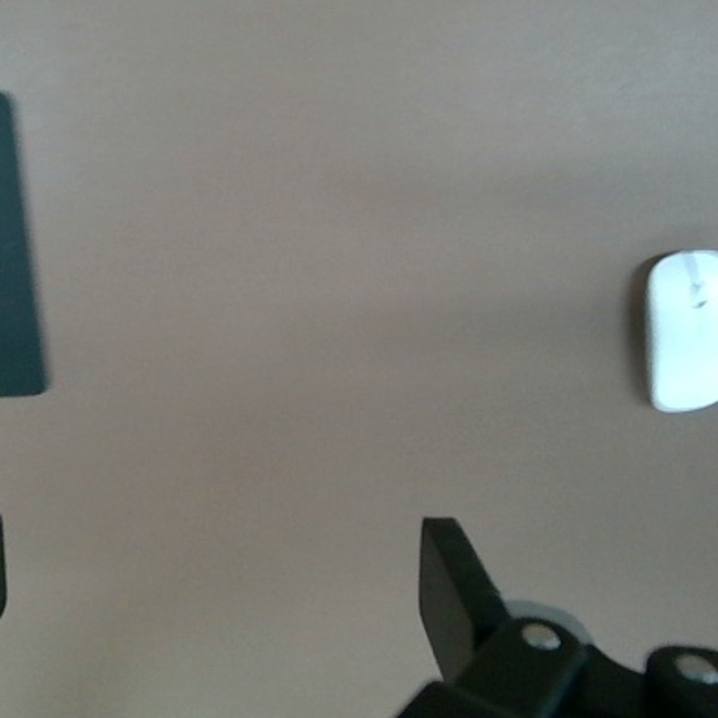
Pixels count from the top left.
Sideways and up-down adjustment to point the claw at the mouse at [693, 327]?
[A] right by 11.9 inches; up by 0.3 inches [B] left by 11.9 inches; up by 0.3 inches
[A]

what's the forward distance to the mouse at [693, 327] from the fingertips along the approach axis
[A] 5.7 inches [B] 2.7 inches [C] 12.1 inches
[C]

